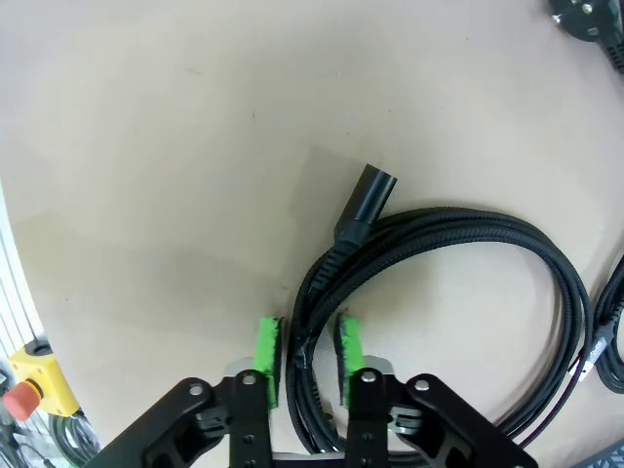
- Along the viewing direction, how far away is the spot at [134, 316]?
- 163 millimetres
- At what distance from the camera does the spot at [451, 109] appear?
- 136 millimetres
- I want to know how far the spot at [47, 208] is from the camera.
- 149 millimetres
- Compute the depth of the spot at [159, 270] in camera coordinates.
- 156 millimetres
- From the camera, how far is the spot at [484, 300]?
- 158 millimetres
